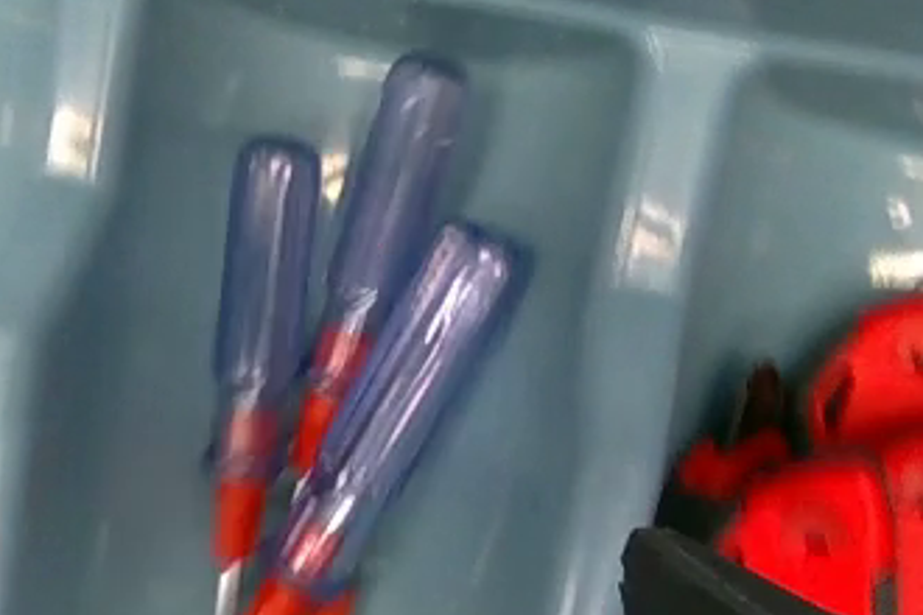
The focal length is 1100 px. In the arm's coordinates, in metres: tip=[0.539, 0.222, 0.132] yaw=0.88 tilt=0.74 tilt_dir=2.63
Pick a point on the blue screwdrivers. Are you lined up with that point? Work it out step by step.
Blue screwdrivers: pixel (359, 409)
Going straight down, the gripper lands at: (372, 422)
Error right in the image ≈ -0.003 m
Error up in the image ≈ 0.003 m
Image right, in the arm's axes = (cos(yaw), sin(yaw)) = (cos(0.88), sin(0.88)) = (0.637, 0.771)
Image up, in the arm's axes = (-sin(yaw), cos(yaw)) = (-0.771, 0.637)
Move = error right × image right + error up × image up = -0.003 × (0.637, 0.771) + 0.003 × (-0.771, 0.637) = (-0.004, 0.000) m
New position = tip + move = (0.539, 0.222) + (-0.004, 0.000) = (0.535, 0.222) m
Distance to move = √((-0.004)² + 0.000²) = 0.004 m
Lined up (within 0.02 m)? 0.004 < 0.02, so yes
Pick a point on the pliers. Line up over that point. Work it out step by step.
Pliers: pixel (848, 518)
Going straight down, the gripper lands at: (372, 422)
Error right in the image ≈ 0.099 m
Error up in the image ≈ -0.012 m
Image right, in the arm's axes = (cos(yaw), sin(yaw)) = (cos(0.88), sin(0.88)) = (0.637, 0.771)
Image up, in the arm's axes = (-sin(yaw), cos(yaw)) = (-0.771, 0.637)
Move = error right × image right + error up × image up = 0.099 × (0.637, 0.771) + (-0.012) × (-0.771, 0.637) = (0.072, 0.069) m
New position = tip + move = (0.539, 0.222) + (0.072, 0.069) = (0.611, 0.291) m
Distance to move = √(0.072² + 0.069²) = 0.100 m
Lined up before the move (within 0.02 m)? 0.100 ≥ 0.02, so no
